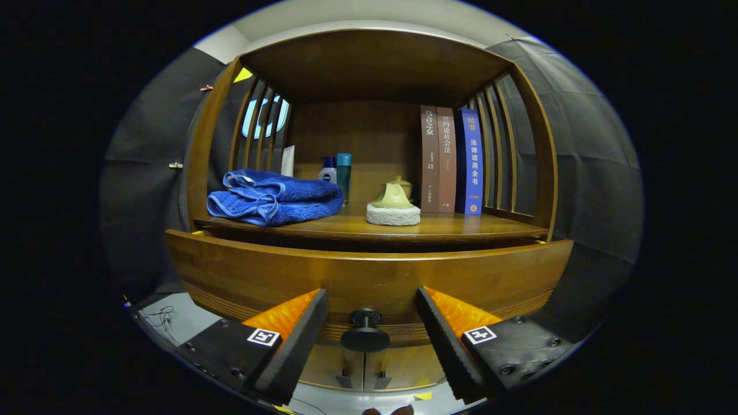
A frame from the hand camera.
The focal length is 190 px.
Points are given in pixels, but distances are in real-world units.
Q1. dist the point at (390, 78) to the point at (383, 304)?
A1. ~502 millimetres

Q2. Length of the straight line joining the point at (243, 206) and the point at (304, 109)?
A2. ~463 millimetres

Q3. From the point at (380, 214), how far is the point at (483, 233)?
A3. ~129 millimetres

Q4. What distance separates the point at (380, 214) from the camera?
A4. ~238 millimetres

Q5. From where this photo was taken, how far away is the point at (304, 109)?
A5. ~470 millimetres

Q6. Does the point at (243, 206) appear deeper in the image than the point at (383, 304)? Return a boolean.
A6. True

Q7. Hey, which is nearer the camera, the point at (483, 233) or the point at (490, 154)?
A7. The point at (483, 233)

